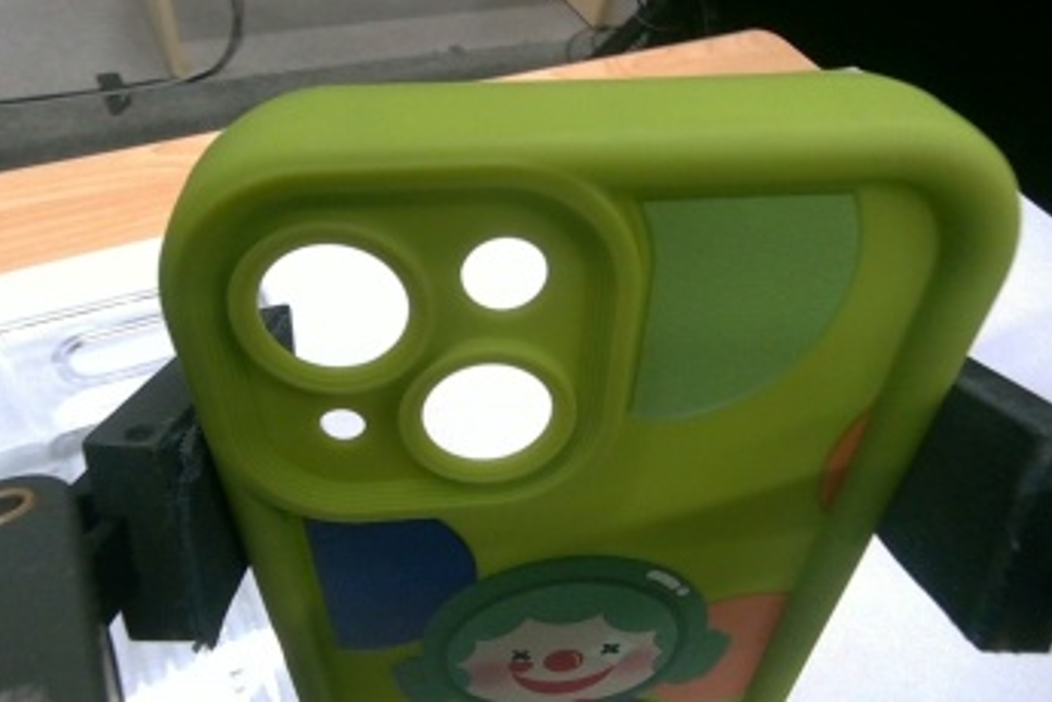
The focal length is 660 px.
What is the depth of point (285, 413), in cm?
7.2
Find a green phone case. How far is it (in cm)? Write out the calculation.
Position in the image: (602, 413)
Opposite edges: (190, 387), (949, 387)
Apparent size = 949 - 190 = 759 px
Physical size ~ 8.3 cm
Depth = focal length * physical size / apparent size = 660 * 8.3 / 759 = 7.2 cm
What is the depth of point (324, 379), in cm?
6.8
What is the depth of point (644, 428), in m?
0.08
